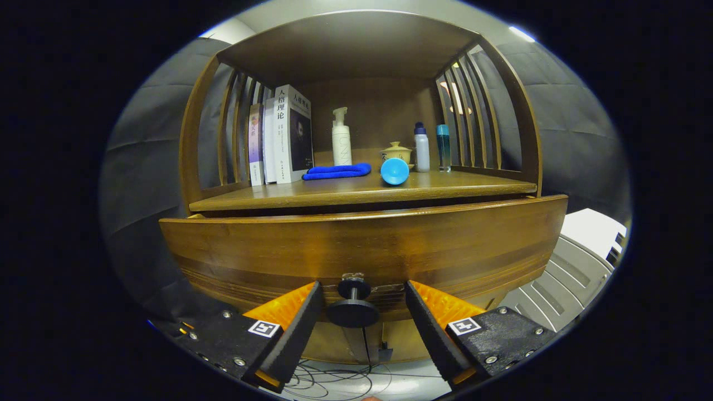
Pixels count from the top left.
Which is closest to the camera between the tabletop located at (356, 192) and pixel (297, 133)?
The nearer one is the tabletop located at (356, 192).

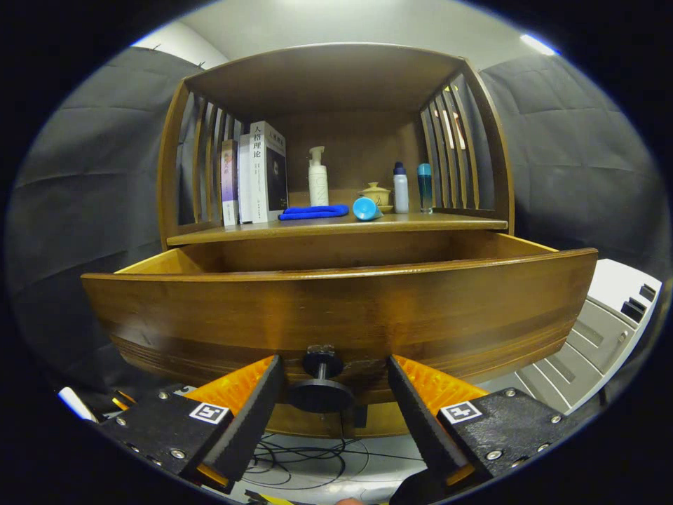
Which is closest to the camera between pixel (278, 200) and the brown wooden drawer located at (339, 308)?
The nearer one is the brown wooden drawer located at (339, 308).

